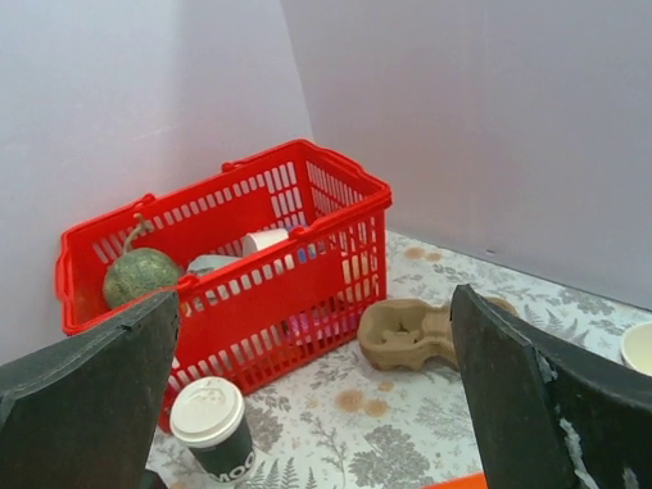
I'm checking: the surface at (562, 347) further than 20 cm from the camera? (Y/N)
N
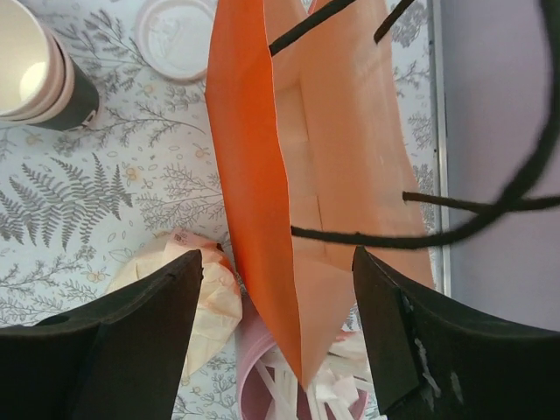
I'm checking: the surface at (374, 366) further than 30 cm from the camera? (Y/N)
N
